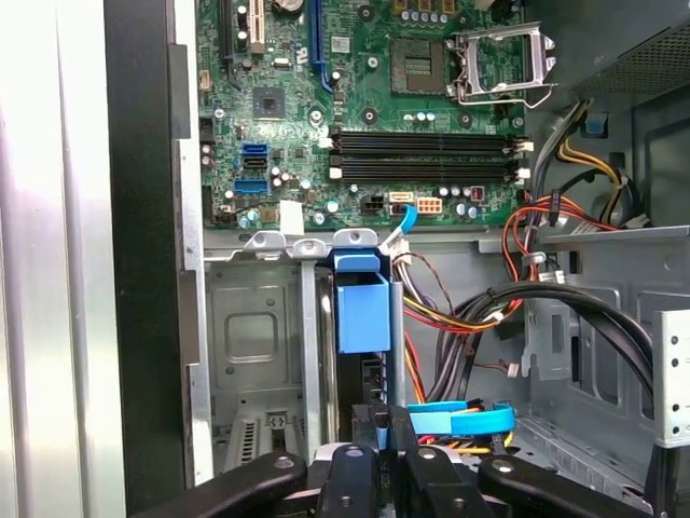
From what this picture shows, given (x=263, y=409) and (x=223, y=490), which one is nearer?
(x=223, y=490)

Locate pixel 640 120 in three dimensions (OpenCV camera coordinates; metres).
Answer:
(0.250, -0.121, 0.356)

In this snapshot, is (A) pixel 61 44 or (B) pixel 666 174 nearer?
(A) pixel 61 44

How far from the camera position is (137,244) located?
13.9 cm

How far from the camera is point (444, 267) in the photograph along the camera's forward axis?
342 millimetres

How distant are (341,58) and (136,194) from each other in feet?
0.748

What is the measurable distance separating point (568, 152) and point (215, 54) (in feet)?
0.869

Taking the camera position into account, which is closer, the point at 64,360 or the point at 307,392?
the point at 307,392

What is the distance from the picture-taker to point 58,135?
0.291 m

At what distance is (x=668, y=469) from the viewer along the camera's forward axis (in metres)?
0.208

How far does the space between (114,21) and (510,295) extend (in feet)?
0.846

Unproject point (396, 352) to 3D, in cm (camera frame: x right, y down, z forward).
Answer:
(2.1, 3.5, 17.1)

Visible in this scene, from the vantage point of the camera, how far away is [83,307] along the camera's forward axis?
0.296 meters

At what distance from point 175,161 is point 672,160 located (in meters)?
0.371

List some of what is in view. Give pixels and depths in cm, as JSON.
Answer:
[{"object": "disk", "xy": [361, 313], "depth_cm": 16.6}, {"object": "black linkage", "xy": [372, 475], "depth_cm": 10.1}, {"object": "motherboard", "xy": [367, 97], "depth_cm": 31.7}, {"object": "drive cage", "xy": [253, 357], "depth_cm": 31.7}]

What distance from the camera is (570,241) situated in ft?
0.944

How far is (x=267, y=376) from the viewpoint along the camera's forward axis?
0.318 m

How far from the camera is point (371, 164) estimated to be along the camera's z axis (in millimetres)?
311
